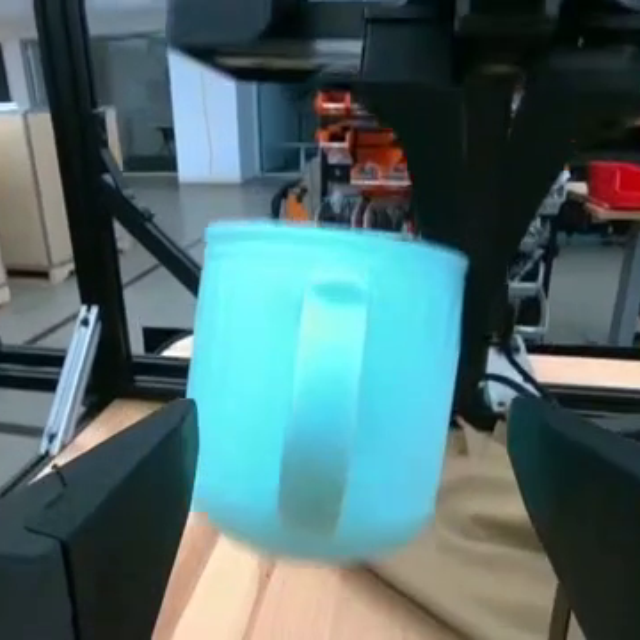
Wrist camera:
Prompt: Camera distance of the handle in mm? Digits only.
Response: 145

